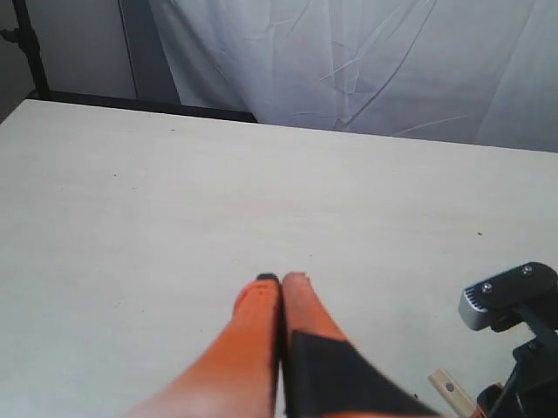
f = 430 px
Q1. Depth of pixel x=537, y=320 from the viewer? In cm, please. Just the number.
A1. 26.0

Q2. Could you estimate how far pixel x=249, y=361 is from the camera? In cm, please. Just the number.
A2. 7.4

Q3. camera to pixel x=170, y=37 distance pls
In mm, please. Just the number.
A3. 901

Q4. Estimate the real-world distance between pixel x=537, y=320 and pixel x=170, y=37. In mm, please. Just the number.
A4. 844

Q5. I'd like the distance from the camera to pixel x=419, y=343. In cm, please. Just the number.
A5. 43.7

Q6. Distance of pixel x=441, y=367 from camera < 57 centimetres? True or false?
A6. true

